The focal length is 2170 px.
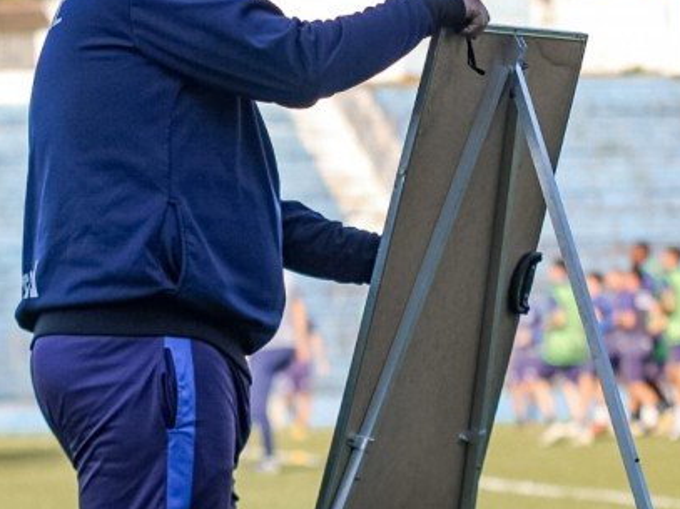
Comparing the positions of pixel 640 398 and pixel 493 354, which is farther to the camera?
pixel 640 398

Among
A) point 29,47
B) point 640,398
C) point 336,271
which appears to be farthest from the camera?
point 29,47

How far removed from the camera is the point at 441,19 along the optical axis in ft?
14.0

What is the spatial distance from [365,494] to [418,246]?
0.56 meters

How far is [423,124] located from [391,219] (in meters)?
0.21

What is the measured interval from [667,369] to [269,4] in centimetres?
2072

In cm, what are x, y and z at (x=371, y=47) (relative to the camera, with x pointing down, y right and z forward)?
(-39, 6, 404)

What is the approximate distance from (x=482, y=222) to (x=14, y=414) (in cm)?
2759

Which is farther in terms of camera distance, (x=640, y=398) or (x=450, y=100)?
(x=640, y=398)

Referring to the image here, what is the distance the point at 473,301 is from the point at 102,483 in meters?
1.25

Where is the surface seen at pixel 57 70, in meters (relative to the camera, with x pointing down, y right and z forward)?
(-0.35, -0.53, 4.06)

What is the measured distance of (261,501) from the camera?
628 inches

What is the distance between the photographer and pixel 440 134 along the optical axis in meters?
4.59

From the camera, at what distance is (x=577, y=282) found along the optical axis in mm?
4488

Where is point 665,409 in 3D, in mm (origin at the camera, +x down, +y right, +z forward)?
(1785, 3742, 25194)

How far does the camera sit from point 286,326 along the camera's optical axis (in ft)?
71.0

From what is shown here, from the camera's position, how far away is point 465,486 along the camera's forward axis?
199 inches

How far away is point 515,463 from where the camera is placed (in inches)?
778

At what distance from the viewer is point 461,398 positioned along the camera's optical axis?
498cm

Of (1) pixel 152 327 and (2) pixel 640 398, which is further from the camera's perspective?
(2) pixel 640 398

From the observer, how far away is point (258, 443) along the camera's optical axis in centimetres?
2525

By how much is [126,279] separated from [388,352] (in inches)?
34.6

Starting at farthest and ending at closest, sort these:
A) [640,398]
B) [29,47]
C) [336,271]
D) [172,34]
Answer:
[29,47]
[640,398]
[336,271]
[172,34]
